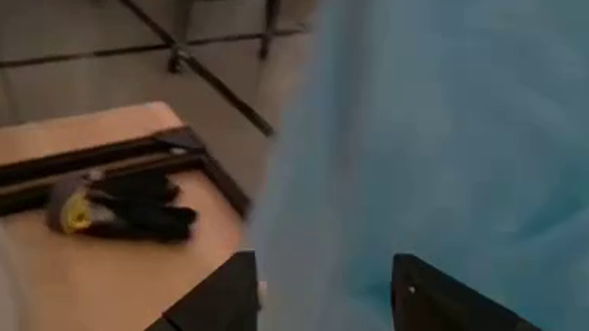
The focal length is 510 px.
Input: Camera-to-surface at 480,319 range (centimeters)? Leave out the unit.
Output: 7.1
Input: Give the depth of the surface at 30,258 relative to the camera. Answer in centimeters. Leave out the unit.
Output: 50.6
Input: Who's closer to the camera, the surface at 52,174 or the surface at 59,266?
Output: surface at 59,266
Input: Check whether the surface at 67,128 lies at a greater depth than the surface at 131,282. Write 1 for yes and 0 for no.
Output: 1
Input: What distance is the surface at 177,198 from the camera at (centimeters)? Leave out the unit.
Output: 59.5
